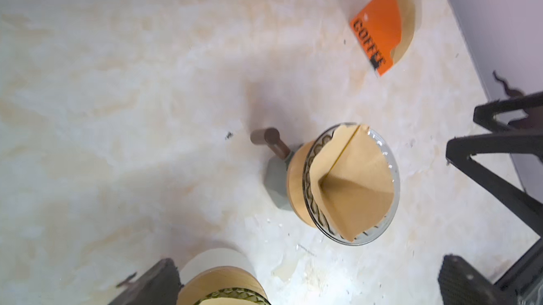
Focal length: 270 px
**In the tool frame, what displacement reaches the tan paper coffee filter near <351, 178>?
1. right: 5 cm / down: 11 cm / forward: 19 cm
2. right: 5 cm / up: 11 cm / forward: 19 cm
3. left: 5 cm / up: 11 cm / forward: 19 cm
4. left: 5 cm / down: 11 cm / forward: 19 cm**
1. right: 5 cm / down: 11 cm / forward: 19 cm

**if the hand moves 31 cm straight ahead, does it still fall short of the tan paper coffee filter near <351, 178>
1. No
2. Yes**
1. No

